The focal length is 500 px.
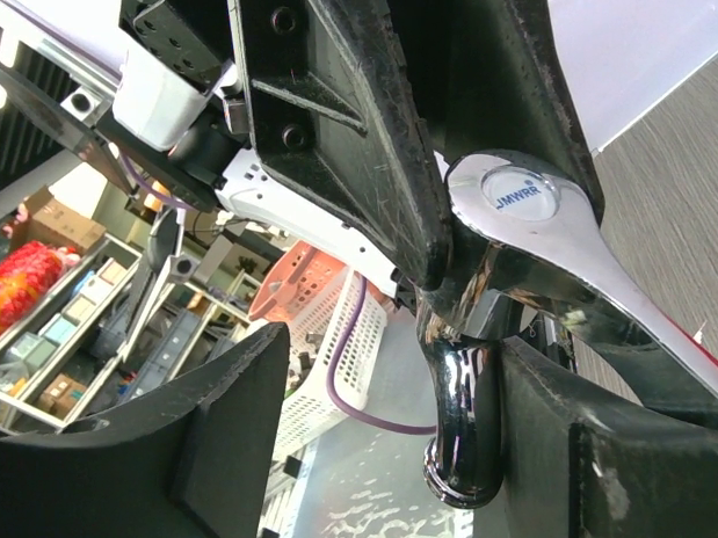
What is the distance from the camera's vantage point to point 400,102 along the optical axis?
0.095 metres

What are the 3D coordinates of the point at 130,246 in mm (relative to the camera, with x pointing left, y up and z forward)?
(1867, 186, 4237)

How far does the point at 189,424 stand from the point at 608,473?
0.062m

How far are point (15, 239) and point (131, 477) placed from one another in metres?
4.686

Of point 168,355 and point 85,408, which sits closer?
point 85,408

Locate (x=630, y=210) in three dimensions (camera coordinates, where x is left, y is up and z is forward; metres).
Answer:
(-0.267, 0.058, 0.475)

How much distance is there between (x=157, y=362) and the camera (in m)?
3.933

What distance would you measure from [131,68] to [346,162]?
0.981ft

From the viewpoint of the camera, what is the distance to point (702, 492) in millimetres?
46

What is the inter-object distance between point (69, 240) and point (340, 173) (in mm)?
4524

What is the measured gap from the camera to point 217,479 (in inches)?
3.66

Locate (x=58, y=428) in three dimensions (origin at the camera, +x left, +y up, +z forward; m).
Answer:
(1.942, -1.035, 3.352)

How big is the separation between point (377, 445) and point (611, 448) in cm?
59.9

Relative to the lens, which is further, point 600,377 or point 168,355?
point 168,355

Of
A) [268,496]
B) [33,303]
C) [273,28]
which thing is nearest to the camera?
[273,28]

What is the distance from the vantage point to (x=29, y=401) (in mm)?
3357

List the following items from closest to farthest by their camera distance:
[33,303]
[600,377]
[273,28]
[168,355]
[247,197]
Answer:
[273,28] → [600,377] → [247,197] → [33,303] → [168,355]

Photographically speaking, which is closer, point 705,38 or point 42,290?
point 705,38

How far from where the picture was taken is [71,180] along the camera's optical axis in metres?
4.217

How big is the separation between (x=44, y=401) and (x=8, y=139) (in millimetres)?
1959

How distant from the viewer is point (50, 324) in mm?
3668

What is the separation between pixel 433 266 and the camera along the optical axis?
9.1cm

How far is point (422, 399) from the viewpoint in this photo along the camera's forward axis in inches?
23.69
